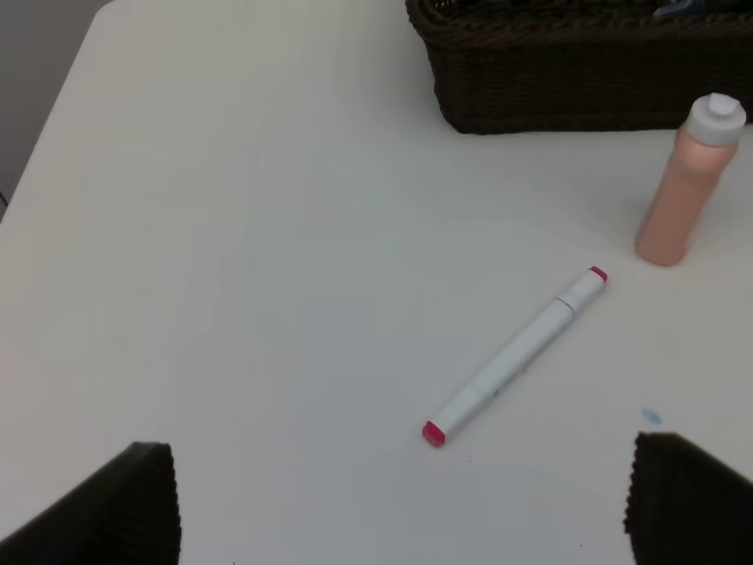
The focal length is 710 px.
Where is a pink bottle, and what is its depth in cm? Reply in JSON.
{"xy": [688, 181], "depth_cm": 37.3}
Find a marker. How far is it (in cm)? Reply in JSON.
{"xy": [517, 357], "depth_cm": 38.4}
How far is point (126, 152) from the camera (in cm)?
51.7
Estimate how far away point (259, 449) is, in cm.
36.8
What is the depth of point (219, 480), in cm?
35.8
